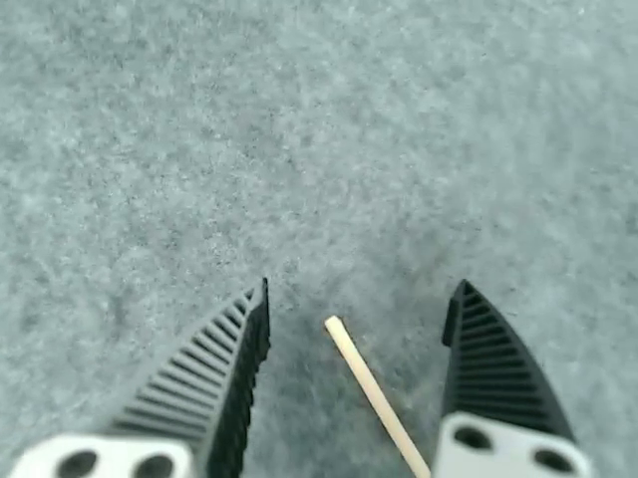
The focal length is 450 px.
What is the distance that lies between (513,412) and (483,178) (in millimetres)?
132

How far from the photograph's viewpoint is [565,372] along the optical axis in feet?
0.600

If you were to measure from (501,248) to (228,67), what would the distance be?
133 millimetres

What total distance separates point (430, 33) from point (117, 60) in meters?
0.133

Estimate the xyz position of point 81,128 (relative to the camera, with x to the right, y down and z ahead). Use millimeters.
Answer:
(-84, -39, 160)

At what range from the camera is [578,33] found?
0.226 m

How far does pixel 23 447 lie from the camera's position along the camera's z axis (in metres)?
0.136

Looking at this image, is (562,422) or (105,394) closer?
(562,422)

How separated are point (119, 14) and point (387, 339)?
0.159 m

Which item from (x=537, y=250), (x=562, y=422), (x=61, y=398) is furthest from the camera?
(x=537, y=250)

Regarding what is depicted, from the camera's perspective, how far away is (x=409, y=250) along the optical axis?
7.03 inches

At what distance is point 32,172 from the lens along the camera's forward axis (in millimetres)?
153

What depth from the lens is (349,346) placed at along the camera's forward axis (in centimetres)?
16.0

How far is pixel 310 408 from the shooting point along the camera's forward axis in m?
0.157

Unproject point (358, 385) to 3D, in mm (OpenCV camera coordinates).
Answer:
(15, 52, 162)

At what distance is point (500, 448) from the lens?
7.0cm

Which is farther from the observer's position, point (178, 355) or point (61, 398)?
point (61, 398)

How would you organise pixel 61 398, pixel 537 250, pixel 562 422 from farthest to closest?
1. pixel 537 250
2. pixel 61 398
3. pixel 562 422

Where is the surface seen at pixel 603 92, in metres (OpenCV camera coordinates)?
(0.140, -0.073, 0.221)

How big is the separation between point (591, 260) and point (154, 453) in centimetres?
19.5

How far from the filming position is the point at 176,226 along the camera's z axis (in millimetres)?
160

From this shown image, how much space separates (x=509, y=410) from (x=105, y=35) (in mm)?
179
